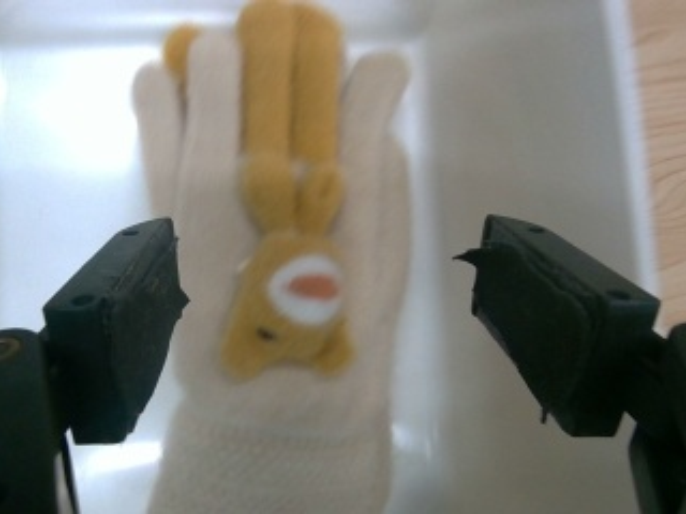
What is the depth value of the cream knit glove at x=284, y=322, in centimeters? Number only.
16.2

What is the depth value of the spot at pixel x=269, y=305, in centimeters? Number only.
16.1

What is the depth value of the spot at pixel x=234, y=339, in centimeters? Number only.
16.1

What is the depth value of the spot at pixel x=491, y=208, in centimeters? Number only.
20.7

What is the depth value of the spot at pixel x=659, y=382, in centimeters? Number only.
7.2

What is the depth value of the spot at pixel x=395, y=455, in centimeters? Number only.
19.8

